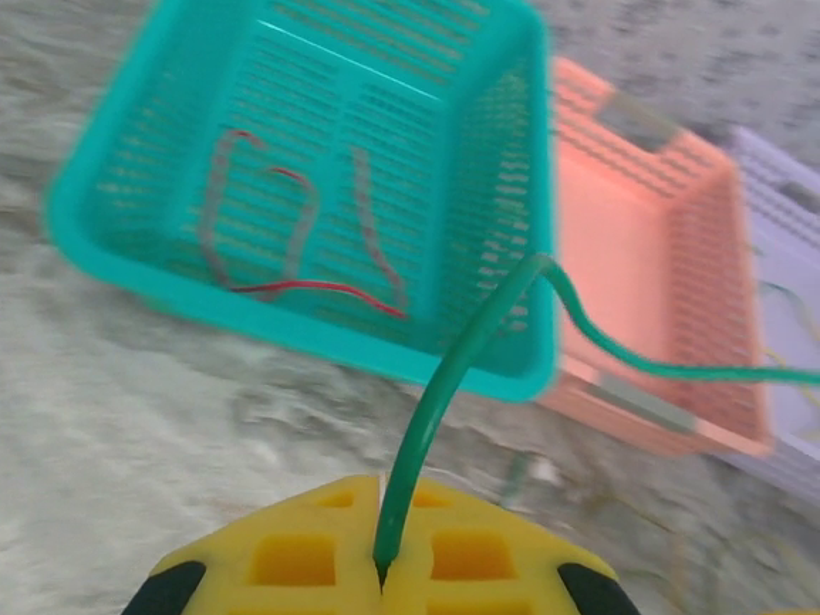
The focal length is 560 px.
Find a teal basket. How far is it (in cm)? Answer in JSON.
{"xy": [404, 60], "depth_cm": 49.0}
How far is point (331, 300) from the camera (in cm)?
38.2
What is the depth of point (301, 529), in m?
0.07
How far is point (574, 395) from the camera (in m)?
0.38
